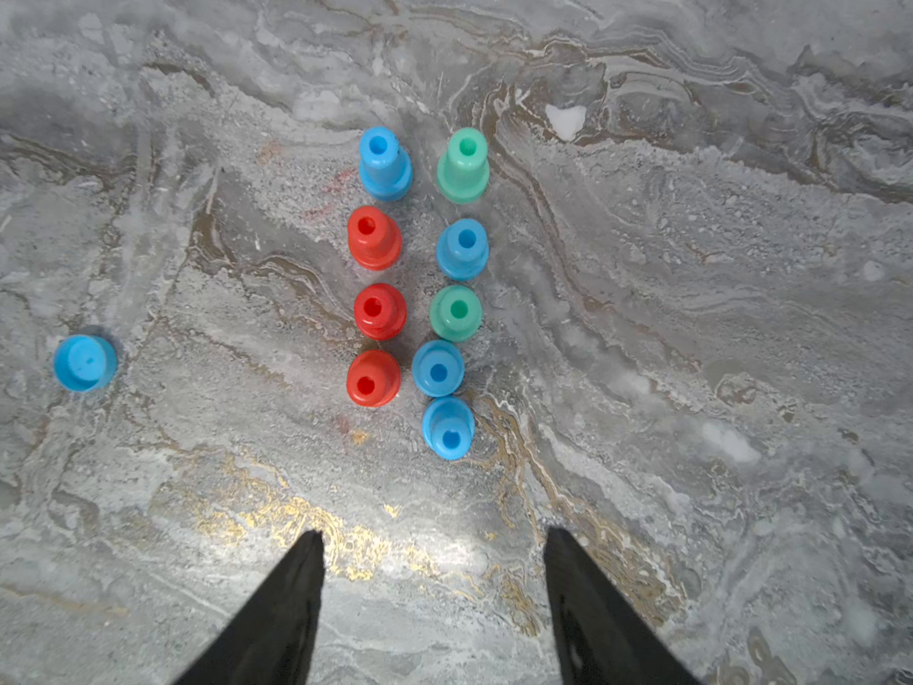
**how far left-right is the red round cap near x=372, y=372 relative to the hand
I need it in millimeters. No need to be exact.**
29 millimeters left

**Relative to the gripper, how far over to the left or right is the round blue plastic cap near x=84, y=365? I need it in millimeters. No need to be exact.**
178 millimeters left

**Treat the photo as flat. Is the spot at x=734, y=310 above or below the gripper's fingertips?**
above

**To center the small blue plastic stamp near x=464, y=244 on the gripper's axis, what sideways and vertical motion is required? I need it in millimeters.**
10 millimeters right, then 45 millimeters up

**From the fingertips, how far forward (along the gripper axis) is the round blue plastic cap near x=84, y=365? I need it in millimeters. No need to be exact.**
101 millimeters

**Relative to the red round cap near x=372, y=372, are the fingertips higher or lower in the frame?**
lower

